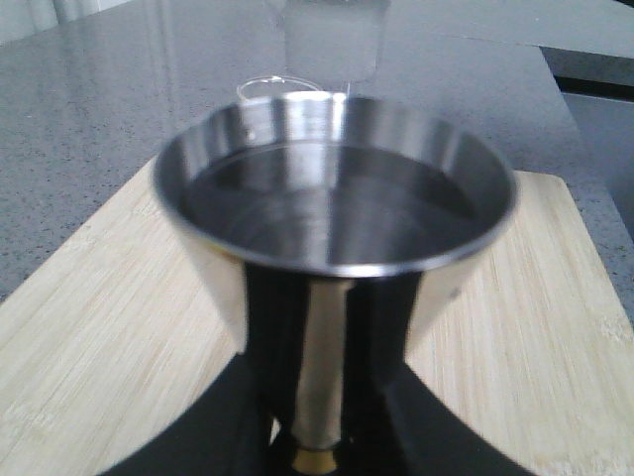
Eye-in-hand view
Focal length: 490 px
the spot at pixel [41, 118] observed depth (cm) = 40.6
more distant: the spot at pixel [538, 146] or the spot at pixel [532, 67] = spot at pixel [532, 67]
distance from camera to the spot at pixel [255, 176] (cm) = 10.0
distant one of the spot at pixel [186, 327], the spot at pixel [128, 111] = spot at pixel [128, 111]
